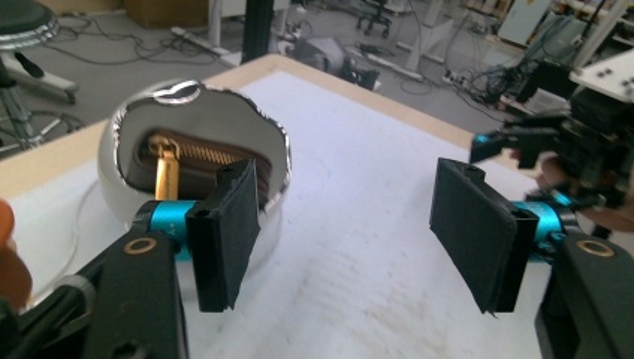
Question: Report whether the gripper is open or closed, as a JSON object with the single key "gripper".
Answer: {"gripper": "open"}

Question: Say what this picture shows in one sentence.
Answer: An open black gripper is held over a white tabletop, next to a shiny white container with a brown zippered item inside.

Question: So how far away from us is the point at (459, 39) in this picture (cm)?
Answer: 345.4 centimeters.

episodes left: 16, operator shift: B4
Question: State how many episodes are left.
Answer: 16 episodes

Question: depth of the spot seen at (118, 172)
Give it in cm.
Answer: 19.2 centimeters.

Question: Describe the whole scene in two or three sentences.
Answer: A gripper with black fingers and teal bands reaches over a white work surface with a wooden edge. On the left is a shiny, light-coloured container holding something brown with a gold zipper, and part of an orange object shows at the left edge. Behind the table is a cluttered room with cables on a grey floor, a stool and various equipment.

